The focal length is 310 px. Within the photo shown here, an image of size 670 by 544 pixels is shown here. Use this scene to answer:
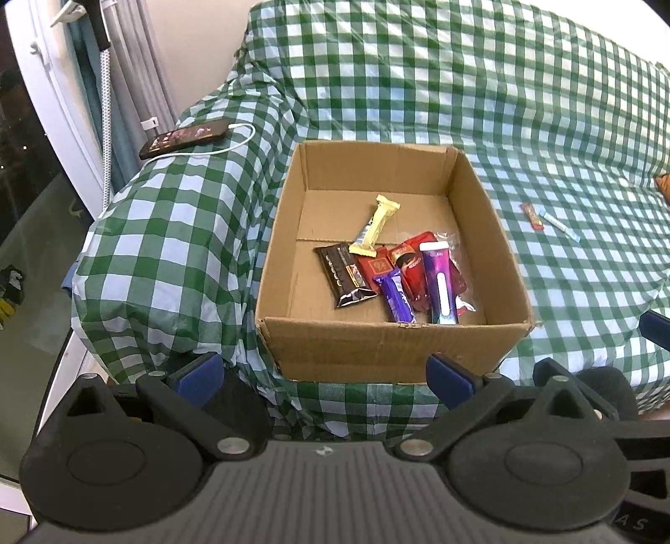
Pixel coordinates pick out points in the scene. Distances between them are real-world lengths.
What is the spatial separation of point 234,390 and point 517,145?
0.873 metres

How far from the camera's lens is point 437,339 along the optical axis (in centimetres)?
28.7

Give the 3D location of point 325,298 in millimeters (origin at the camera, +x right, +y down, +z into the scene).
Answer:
(-2, 26, 419)

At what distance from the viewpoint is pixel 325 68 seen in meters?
0.639

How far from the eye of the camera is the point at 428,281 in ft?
1.296

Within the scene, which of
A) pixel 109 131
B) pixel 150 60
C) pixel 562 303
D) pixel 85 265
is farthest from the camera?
pixel 150 60

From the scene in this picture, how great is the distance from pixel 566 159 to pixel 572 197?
0.181m

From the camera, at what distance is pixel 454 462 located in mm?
51

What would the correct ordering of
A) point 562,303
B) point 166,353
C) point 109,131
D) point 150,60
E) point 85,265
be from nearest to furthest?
point 85,265 → point 166,353 → point 562,303 → point 109,131 → point 150,60

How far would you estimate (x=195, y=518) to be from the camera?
0.120ft

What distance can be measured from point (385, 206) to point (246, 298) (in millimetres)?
258

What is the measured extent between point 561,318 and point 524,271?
10.8 cm

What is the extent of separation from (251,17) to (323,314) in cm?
73.0

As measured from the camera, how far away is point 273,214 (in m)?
0.572

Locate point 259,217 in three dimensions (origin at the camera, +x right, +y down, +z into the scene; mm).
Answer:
(-122, -111, 552)

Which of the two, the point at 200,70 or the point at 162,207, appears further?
the point at 200,70

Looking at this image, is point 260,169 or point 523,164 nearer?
point 260,169

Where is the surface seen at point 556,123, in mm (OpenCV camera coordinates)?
(639, -433, 607)

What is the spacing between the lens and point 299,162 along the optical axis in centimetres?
50.3

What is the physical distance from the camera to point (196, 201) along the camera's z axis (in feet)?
1.275

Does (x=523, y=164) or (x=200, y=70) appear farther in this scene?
(x=200, y=70)

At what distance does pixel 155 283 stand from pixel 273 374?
0.614 feet

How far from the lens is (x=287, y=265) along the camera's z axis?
0.422 m
